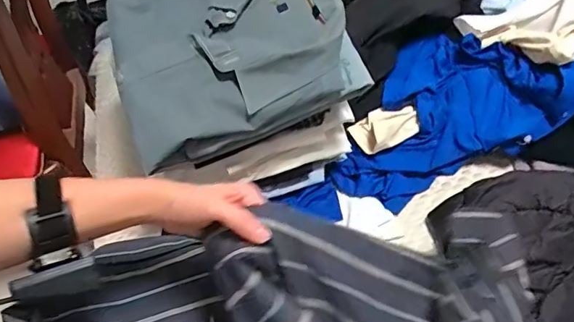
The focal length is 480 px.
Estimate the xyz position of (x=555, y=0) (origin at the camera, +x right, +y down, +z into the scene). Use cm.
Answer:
(40.5, -24.4, 72.4)

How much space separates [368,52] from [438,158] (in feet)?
0.63

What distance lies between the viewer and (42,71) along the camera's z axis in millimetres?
889

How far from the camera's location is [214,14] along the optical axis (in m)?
0.57

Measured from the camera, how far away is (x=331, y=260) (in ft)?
1.54

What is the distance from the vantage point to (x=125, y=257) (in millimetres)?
572

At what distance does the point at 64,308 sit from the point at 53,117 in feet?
1.69

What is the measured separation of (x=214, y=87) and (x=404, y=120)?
0.28 m

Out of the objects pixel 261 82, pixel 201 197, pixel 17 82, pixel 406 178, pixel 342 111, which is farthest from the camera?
pixel 17 82

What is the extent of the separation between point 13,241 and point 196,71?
27.1 centimetres

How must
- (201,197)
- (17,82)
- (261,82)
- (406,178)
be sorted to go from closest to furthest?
(201,197) → (261,82) → (406,178) → (17,82)

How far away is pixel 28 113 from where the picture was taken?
89.0cm

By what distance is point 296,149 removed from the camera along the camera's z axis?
0.62 metres

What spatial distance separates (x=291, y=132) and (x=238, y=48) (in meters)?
0.13

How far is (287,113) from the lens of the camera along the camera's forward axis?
541 mm

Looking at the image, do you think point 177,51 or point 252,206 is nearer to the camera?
point 252,206

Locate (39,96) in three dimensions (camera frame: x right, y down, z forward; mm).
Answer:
(-470, -123, 889)

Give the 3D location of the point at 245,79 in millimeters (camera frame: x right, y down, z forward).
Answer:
(-48, -93, 537)

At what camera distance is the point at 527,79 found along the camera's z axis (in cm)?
68.0

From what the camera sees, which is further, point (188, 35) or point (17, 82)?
point (17, 82)

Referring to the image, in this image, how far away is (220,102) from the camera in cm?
54.3

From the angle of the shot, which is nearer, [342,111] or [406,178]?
[342,111]

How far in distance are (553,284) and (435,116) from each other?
0.26 m
